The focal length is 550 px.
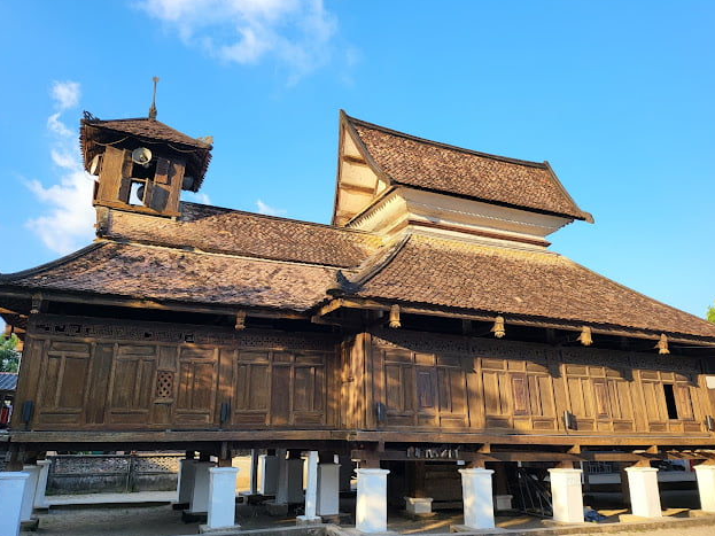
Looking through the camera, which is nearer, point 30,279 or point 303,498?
point 30,279

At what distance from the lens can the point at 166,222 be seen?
15.5 m

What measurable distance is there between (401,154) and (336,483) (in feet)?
34.1

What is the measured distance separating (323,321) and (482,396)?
4.28m

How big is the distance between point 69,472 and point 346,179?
17293mm

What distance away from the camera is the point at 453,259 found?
1546cm

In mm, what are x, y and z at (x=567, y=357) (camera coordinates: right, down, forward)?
(5491, 2340, 14441)

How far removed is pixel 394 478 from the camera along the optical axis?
17674 millimetres

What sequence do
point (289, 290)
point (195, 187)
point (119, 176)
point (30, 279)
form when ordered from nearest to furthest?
1. point (30, 279)
2. point (289, 290)
3. point (119, 176)
4. point (195, 187)

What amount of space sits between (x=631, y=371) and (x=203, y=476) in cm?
1188

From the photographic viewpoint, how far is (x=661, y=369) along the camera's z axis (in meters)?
15.6

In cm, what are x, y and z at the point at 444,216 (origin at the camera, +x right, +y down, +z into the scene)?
(273, -162, 1721)

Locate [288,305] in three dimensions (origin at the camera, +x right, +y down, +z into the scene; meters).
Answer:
(-1.53, 0.84, 12.11)

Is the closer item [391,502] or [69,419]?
[69,419]

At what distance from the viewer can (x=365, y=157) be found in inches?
675

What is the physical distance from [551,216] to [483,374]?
755 cm

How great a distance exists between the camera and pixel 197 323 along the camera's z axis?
40.2 feet

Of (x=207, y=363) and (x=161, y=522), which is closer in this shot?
(x=207, y=363)

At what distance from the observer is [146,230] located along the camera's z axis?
1478cm

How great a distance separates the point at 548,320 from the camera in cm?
1307

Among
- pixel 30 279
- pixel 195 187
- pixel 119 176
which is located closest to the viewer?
pixel 30 279

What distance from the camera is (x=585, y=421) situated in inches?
554

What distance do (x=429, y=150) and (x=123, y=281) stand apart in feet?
38.2
